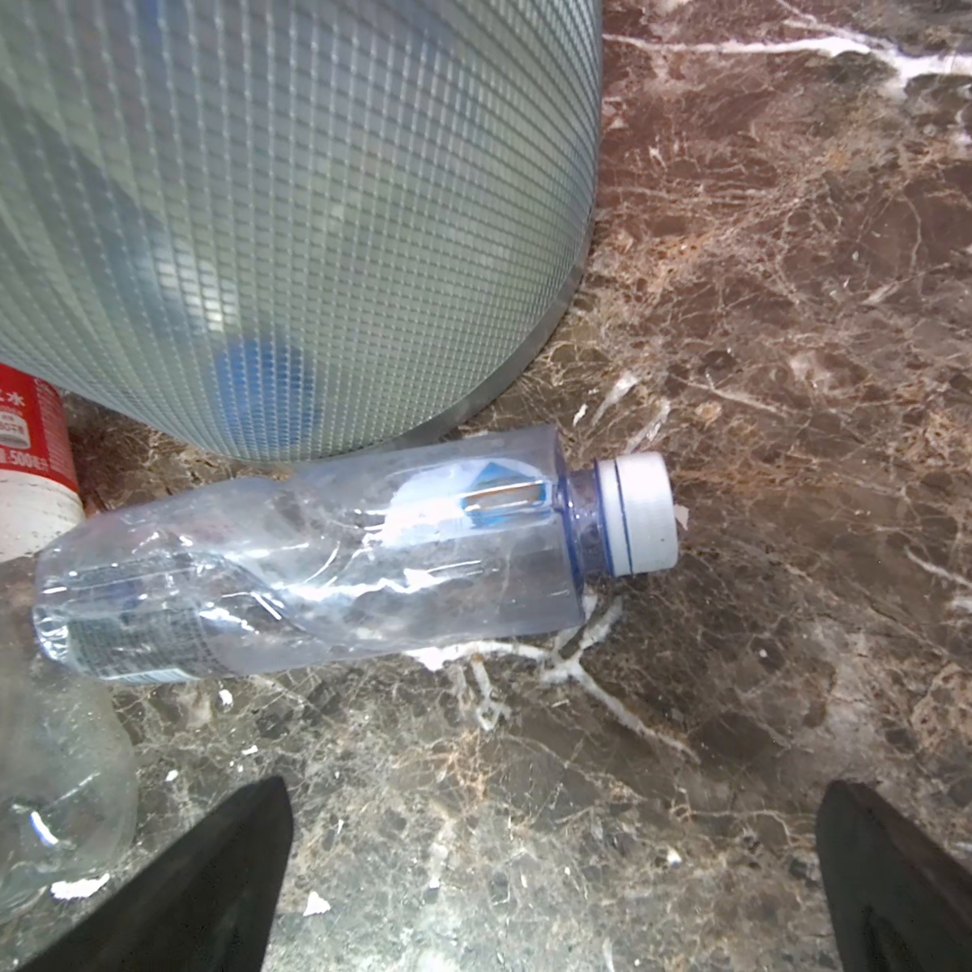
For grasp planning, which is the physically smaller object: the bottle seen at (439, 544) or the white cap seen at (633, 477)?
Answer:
the white cap
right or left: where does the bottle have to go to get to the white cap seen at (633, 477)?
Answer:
right
